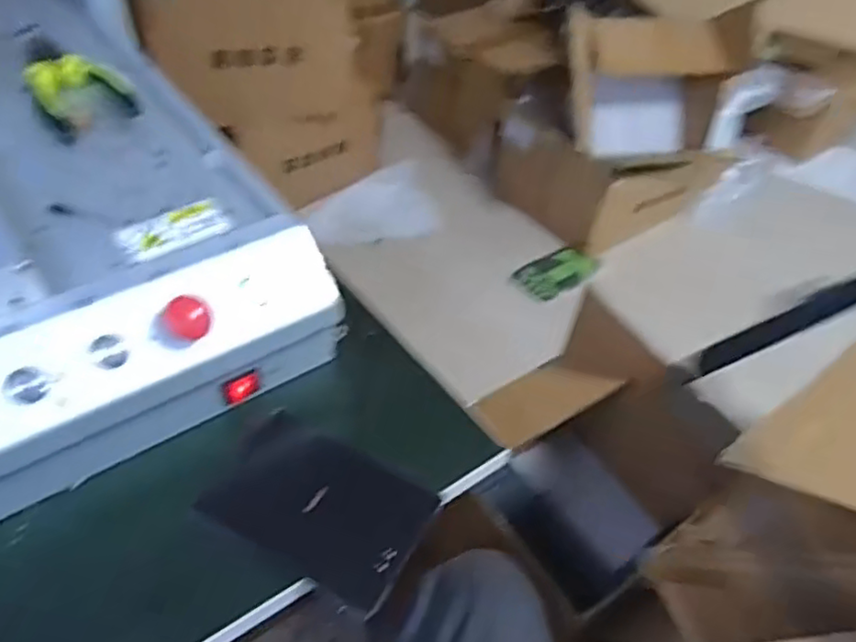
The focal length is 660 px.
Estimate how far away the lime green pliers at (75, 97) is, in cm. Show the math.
Edge pixels: (25, 91), (134, 91)
Real size across the view ≈ 8.8 cm
Apparent size = 134 − 25 = 109 px
Distance from the camera = focal length × real size ÷ apparent size = 660 × 8.8 ÷ 109 = 53.3 cm
